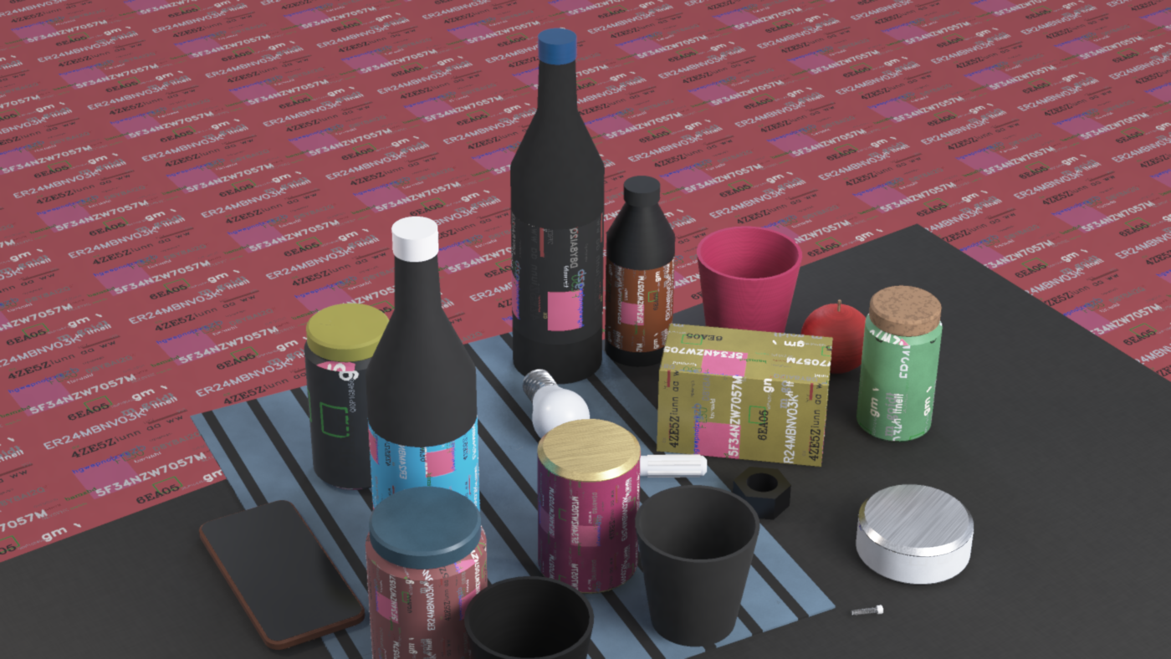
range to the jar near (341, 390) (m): 1.6
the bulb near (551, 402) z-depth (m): 1.7
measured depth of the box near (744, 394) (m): 1.7
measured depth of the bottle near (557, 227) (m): 1.7
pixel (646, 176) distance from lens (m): 1.8
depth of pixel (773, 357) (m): 1.7
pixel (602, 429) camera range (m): 1.5
